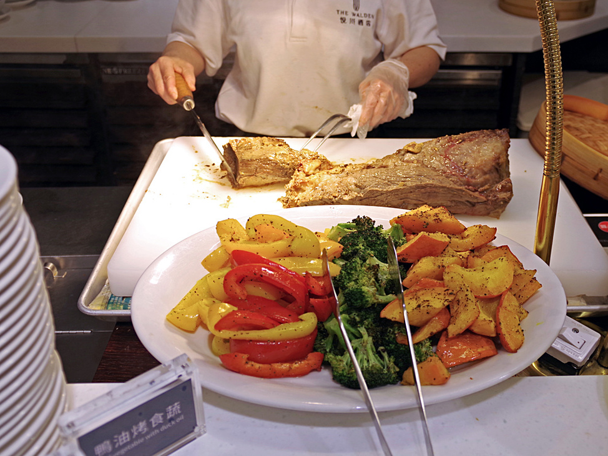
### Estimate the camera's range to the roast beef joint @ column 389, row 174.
1248 millimetres

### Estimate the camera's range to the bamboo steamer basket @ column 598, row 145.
1351 millimetres

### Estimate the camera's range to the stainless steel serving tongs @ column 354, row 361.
734 millimetres

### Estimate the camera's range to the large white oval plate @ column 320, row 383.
787 millimetres

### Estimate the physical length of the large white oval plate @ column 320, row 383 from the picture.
423 millimetres

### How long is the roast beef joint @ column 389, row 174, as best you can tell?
426 millimetres

